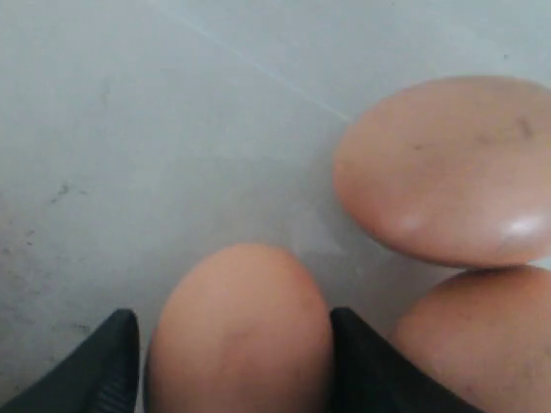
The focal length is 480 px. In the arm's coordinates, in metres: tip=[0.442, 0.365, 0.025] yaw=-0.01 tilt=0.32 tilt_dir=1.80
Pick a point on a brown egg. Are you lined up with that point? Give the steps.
Brown egg: at (238, 363)
Going straight down, the gripper lands at: (234, 343)
Gap right in the image ≈ 0.002 m
Gap up in the image ≈ 0.004 m
Image right, in the arm's axes = (cos(yaw), sin(yaw)) = (cos(-0.01), sin(-0.01)) = (1.000, -0.010)
Image up, in the arm's axes = (-sin(yaw), cos(yaw)) = (0.010, 1.000)
Move = gap right * image right + gap up * image up = 0.002 * (1.000, -0.010) + 0.004 * (0.010, 1.000) = (0.002, 0.004) m
Target = tip + move = (0.442, 0.365) + (0.002, 0.004) = (0.444, 0.369) m
Distance to move = sqrt(0.002^2 + 0.004^2) = 0.004 m
Lined up (within 0.02 m)? 0.004 < 0.02, so yes
